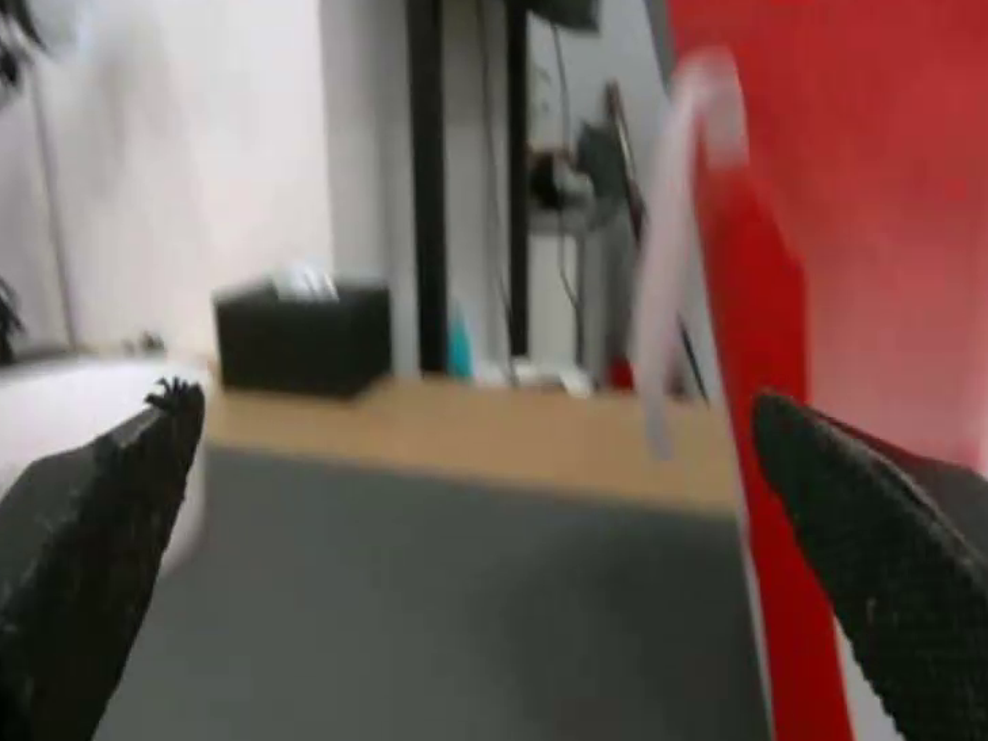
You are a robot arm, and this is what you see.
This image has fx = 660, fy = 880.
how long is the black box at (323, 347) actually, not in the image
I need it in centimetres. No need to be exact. I'd put the black box at (323, 347) at 23 centimetres.
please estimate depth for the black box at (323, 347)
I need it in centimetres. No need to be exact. The depth is 82 centimetres.
